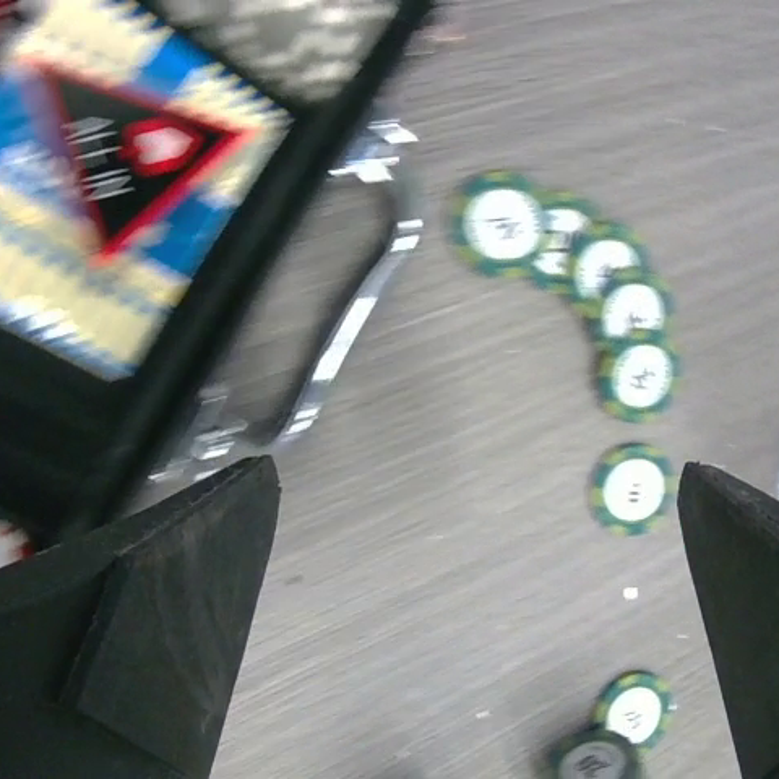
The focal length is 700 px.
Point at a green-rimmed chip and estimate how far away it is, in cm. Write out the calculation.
Pixel: (495, 211)
Edge pixels: (499, 171), (499, 275)
Apparent span = 275 - 171 = 104 px
True span ≈ 3.9 cm
Distance = focal length · true span / apparent span = 700 · 3.9 / 104 = 26.2 cm
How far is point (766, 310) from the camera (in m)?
0.325
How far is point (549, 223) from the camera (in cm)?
27.4
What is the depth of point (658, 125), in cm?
29.5
